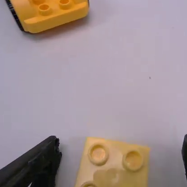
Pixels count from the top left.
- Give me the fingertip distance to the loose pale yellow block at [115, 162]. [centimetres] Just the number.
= 1.4
